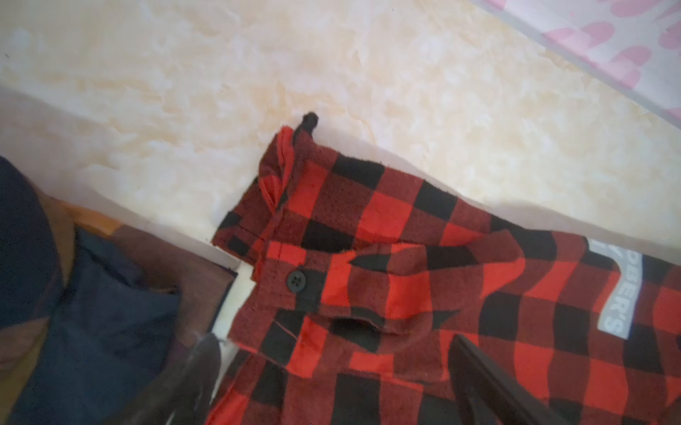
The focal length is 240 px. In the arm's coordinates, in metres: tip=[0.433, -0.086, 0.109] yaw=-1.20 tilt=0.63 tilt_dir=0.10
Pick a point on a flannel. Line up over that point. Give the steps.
Flannel: at (388, 269)
Where the gripper would land: (311, 310)
Error right in the image ≈ 0.064 m
Error up in the image ≈ 0.020 m
Image right, in the arm's axes = (cos(yaw), sin(yaw)) = (cos(-1.20), sin(-1.20)) = (0.362, -0.932)
Image up, in the arm's axes = (-sin(yaw), cos(yaw)) = (0.932, 0.362)
Move = error right · image right + error up · image up = 0.064 · (0.362, -0.932) + 0.020 · (0.932, 0.362) = (0.042, -0.052) m
Goal = tip + move = (0.433, -0.086) + (0.042, -0.052) = (0.475, -0.138) m
Distance to move = √(0.042² + (-0.052)²) = 0.067 m
Lined up already (within 0.02 m)? 0.067 ≥ 0.02, so no
